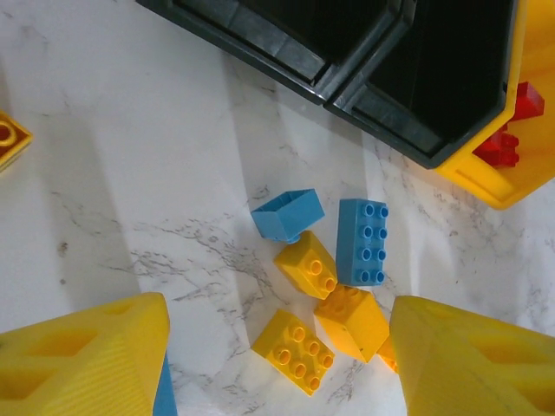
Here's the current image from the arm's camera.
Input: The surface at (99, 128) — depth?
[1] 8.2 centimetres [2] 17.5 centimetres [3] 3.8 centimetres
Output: [2]
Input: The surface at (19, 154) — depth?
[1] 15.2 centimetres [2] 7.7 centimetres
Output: [1]
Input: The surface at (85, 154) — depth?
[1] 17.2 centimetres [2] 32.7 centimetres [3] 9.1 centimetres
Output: [1]
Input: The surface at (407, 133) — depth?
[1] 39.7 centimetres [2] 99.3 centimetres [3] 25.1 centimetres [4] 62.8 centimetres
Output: [3]
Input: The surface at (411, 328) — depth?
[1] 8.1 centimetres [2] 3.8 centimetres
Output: [1]
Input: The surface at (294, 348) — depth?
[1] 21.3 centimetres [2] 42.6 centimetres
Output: [1]
